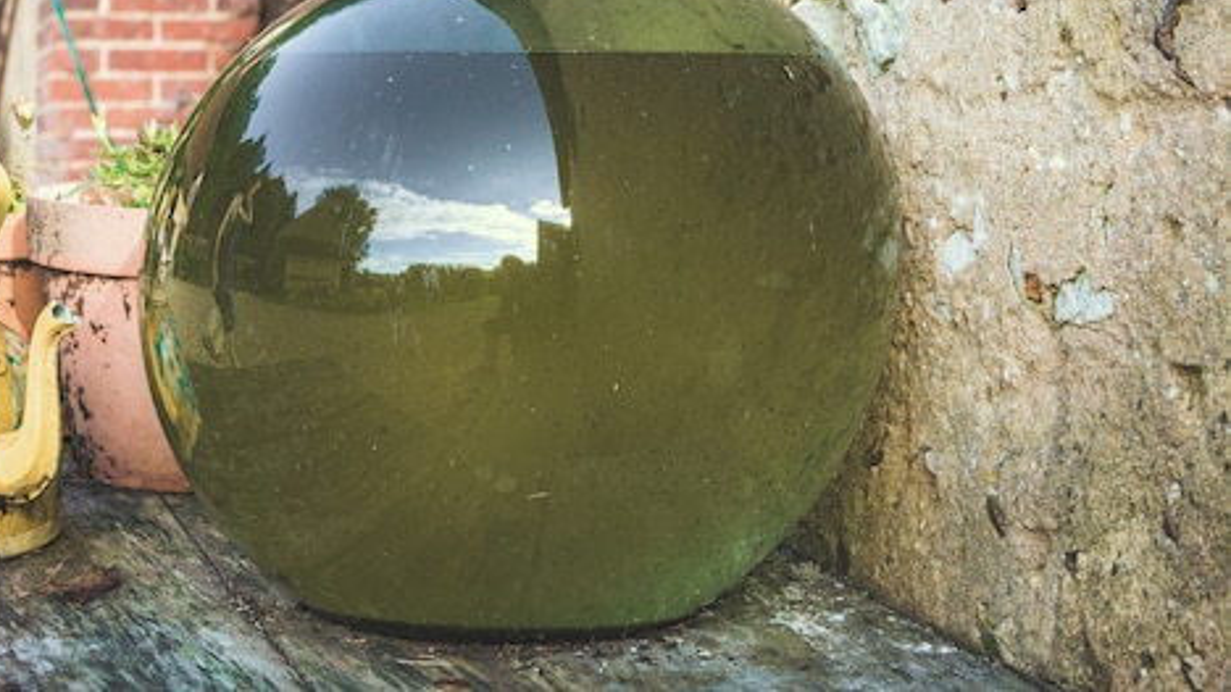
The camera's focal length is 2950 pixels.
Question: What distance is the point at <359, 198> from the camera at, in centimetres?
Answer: 133

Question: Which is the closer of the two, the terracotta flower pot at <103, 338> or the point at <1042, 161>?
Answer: point at <1042, 161>

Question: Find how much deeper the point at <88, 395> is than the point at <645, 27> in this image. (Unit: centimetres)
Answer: 38

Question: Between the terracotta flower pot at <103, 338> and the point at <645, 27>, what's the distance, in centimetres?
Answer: 50

